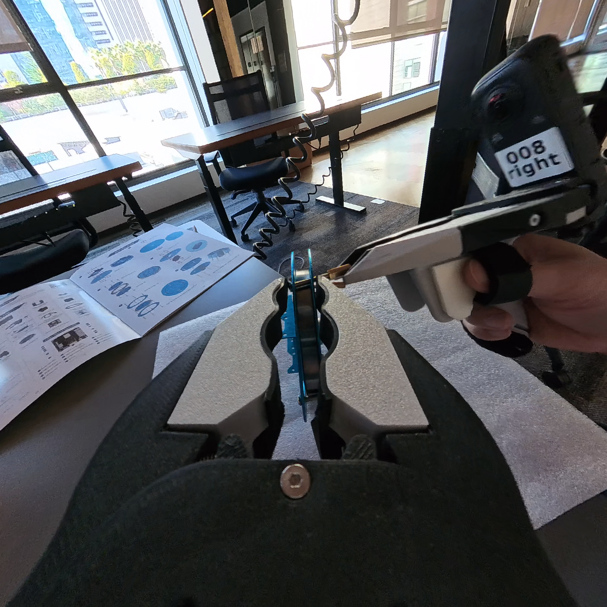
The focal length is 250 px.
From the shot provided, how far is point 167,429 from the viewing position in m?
0.064

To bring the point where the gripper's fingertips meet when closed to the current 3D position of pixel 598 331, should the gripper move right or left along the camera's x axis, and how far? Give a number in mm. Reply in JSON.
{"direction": "right", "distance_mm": 182}

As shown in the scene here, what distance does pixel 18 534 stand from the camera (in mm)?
181

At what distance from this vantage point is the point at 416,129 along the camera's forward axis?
154.44 inches

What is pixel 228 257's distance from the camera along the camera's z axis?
432 mm

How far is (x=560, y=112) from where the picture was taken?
0.151 meters

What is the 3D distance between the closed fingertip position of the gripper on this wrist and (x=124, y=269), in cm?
43.2

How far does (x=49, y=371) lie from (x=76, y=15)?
3522 mm

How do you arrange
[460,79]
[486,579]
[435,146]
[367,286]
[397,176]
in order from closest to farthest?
[486,579] < [367,286] < [460,79] < [435,146] < [397,176]

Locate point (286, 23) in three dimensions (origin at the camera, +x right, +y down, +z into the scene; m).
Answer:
(-0.165, -2.788, 2.537)

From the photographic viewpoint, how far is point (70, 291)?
0.420m

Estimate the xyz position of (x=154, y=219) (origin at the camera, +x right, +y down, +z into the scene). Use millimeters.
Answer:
(-1661, -937, 2843)

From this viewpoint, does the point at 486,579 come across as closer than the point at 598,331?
Yes

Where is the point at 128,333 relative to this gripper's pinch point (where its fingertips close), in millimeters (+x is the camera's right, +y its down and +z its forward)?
(-221, 52, 171)

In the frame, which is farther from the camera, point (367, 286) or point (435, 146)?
point (435, 146)

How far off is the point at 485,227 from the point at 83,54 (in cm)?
365.9

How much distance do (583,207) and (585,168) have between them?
41mm

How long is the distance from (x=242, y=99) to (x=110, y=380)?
2280mm

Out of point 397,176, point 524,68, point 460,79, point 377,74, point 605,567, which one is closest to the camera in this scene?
point 605,567

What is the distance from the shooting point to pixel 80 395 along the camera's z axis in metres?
0.265

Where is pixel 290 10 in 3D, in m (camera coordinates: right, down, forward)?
(-0.132, -2.885, 2.508)

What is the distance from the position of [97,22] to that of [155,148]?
96.3cm

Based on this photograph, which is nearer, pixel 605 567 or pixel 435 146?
pixel 605 567

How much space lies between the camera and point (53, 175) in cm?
120.3

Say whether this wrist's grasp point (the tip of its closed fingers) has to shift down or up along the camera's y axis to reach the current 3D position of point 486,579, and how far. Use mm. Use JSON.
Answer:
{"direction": "down", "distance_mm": 56}

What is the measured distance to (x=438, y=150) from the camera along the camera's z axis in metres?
0.471

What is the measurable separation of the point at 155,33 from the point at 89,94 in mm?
879
